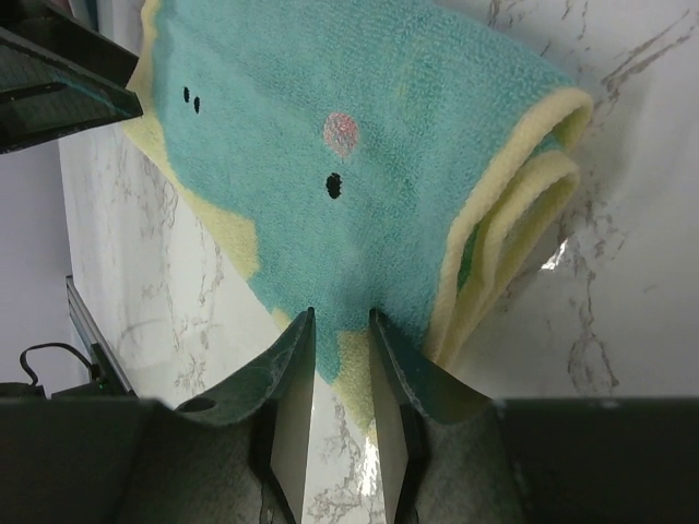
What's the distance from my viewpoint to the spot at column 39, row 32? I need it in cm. 25.9 centimeters.
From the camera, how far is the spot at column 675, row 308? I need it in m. 0.091 meters.
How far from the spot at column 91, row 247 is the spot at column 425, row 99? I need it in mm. 560 millimeters.
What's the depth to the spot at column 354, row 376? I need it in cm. 14.9 centimeters.
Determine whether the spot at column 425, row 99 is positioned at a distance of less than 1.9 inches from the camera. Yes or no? No.
